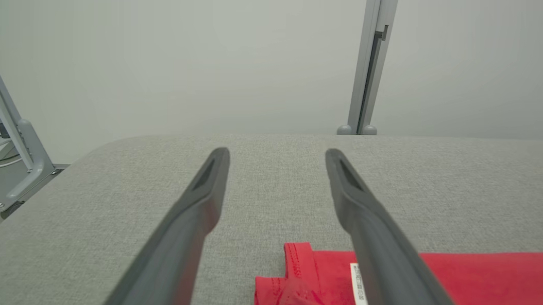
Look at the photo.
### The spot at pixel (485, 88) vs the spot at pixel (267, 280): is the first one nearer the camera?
no

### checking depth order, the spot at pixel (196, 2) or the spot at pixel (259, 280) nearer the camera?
The spot at pixel (259, 280) is nearer the lens.

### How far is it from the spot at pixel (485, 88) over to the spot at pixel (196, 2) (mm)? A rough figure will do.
778 millimeters or so.

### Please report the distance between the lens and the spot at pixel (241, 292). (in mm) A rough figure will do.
It's roughly 203 millimeters from the lens.

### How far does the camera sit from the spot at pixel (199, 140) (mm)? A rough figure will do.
Depth: 435 millimeters.

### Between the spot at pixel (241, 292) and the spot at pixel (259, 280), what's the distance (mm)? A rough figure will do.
That's roughly 17 millimeters.

